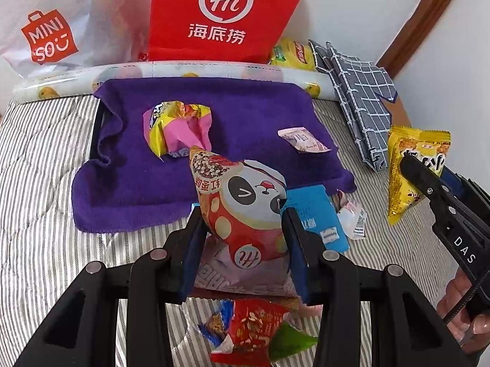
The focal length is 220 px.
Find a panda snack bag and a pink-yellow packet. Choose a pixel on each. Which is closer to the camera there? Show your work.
Panda snack bag: at (240, 199), depth ≈ 10.2 cm
Pink-yellow packet: at (178, 127), depth ≈ 23.0 cm
Compare the depths: 10.2 < 23.0
Closer: panda snack bag
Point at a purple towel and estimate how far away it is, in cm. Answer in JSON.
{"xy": [240, 113], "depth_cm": 35.2}
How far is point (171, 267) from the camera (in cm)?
6.9
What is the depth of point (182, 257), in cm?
7.3
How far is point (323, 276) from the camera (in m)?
0.067
